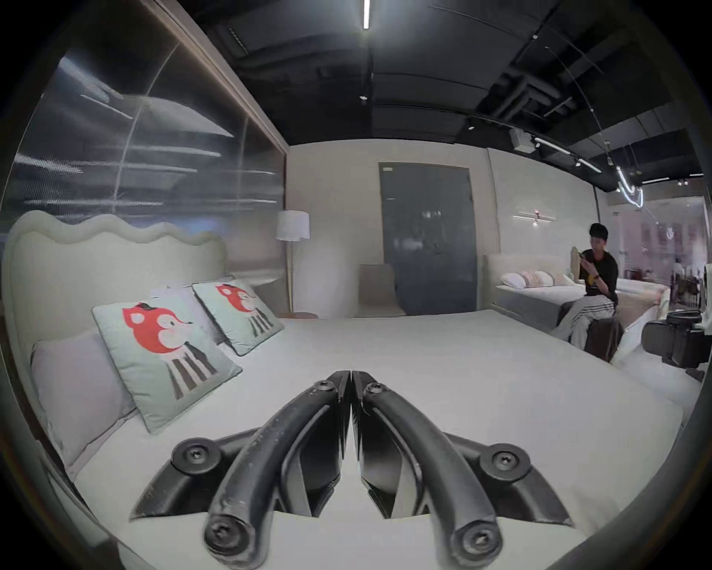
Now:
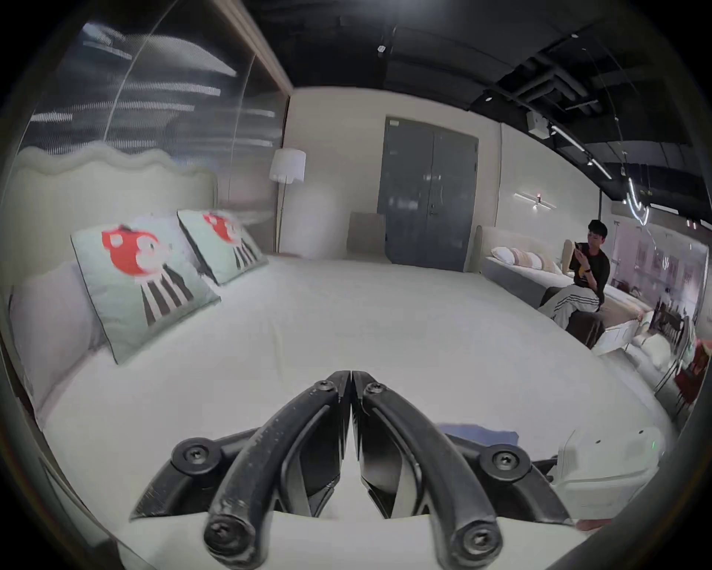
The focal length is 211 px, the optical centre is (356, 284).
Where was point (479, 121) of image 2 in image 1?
[466, 151]
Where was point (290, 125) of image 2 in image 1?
[290, 182]
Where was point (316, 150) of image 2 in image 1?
[318, 205]
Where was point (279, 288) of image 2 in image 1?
[296, 355]
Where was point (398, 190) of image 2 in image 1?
[401, 232]
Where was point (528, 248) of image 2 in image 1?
[537, 267]
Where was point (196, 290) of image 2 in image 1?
[218, 365]
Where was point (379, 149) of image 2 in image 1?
[377, 198]
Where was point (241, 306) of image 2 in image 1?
[262, 377]
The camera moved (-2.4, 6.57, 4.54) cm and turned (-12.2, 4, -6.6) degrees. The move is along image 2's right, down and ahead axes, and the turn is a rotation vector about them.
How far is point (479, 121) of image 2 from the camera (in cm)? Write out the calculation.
Match in image 1: (466, 151)
Lens distortion: too large to triangulate
Depth ≈ 225.5 cm
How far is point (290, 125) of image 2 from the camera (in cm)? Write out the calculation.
Match in image 1: (290, 182)
Lens distortion: too large to triangulate
Depth ≈ 229.8 cm
